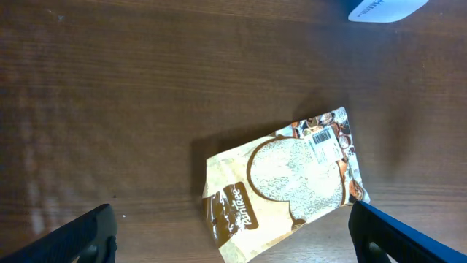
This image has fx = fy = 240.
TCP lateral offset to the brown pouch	0.07 metres right.
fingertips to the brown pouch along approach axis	0.20 metres.
